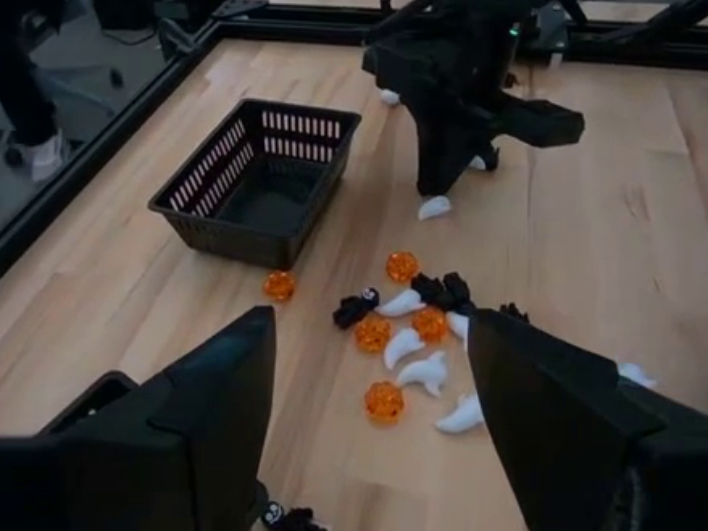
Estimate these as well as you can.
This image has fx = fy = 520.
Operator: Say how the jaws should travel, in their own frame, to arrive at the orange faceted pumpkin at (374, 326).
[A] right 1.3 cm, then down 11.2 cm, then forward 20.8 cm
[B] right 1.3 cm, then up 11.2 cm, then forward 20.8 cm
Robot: A
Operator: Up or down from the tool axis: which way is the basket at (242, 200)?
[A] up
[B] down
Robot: B
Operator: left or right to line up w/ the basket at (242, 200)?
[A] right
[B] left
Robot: B
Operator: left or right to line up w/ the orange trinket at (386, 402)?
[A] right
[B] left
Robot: A
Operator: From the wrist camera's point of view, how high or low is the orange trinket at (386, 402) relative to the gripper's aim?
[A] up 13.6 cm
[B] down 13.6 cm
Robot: B
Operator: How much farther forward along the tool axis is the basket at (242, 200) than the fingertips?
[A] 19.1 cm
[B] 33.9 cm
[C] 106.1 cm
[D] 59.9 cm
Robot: B
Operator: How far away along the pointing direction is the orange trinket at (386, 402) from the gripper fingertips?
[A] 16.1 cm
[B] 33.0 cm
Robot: A
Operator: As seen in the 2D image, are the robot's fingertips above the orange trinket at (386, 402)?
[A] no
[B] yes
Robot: B
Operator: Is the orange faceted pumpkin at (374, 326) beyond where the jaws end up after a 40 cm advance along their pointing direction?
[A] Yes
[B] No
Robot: B
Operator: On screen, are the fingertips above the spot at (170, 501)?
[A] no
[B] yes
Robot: B
